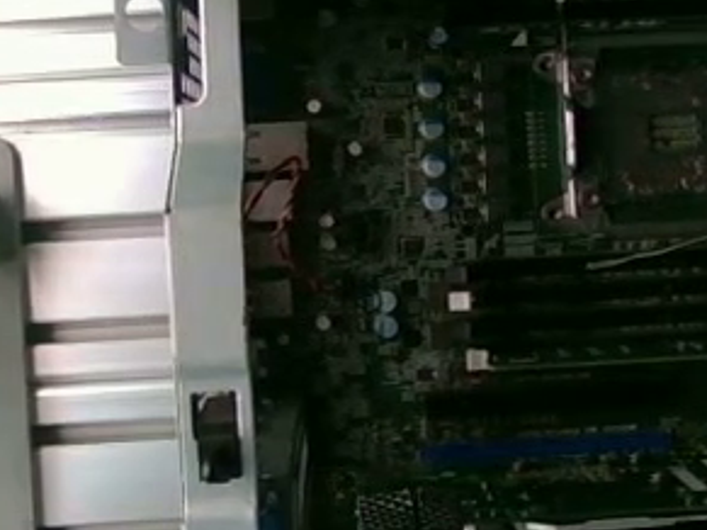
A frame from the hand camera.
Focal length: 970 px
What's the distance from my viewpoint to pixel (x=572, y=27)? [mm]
354 millimetres
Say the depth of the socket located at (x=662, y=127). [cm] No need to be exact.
36 centimetres
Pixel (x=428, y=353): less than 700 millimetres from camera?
Yes
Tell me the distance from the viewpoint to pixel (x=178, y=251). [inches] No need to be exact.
8 inches
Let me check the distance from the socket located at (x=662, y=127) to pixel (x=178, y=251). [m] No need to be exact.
0.22 metres
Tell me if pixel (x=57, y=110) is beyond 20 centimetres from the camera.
Yes
